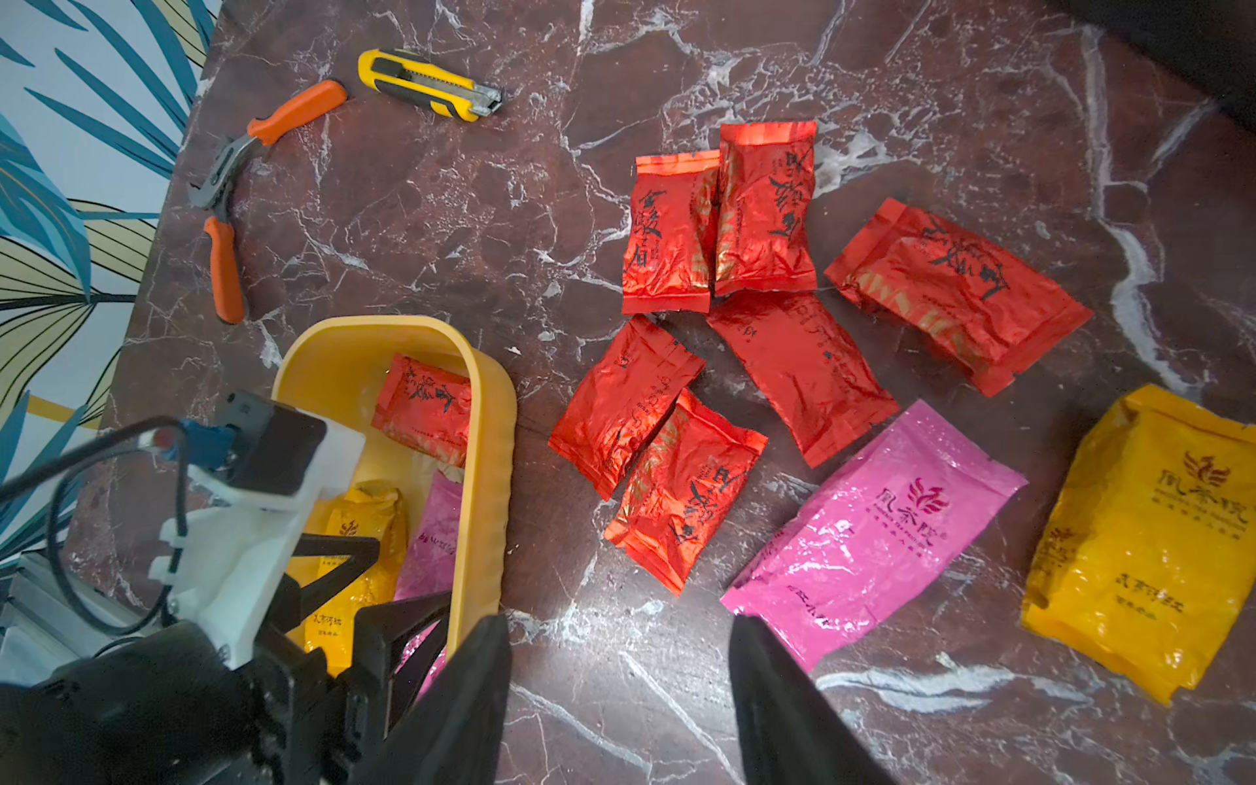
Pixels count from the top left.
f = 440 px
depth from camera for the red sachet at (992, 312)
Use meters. Approximately 0.211 m
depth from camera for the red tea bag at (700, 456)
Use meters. Approximately 0.247 m
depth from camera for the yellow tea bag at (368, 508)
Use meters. Approximately 0.312 m
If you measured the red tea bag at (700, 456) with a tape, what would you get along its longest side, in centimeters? Approximately 9.3 cm
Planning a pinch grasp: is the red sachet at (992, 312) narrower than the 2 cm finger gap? No
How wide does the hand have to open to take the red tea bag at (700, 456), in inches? Approximately 2.1 in
